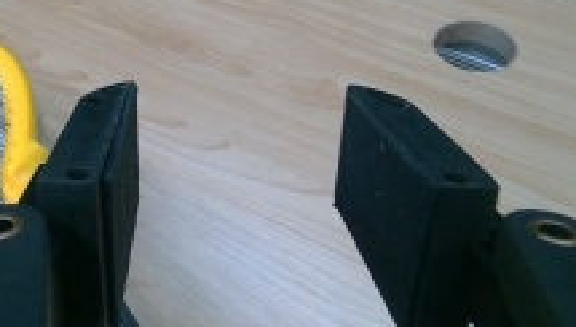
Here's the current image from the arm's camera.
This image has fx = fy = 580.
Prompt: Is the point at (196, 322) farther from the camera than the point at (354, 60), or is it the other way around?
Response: point at (354, 60)

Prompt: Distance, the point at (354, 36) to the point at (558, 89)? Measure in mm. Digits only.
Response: 124

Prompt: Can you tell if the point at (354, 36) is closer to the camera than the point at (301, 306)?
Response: No.

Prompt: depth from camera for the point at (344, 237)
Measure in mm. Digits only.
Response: 305

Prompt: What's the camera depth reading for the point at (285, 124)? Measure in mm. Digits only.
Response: 352

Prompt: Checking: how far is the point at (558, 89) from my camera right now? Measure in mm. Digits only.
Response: 367

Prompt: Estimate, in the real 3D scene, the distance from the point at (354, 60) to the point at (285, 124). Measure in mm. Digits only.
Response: 72

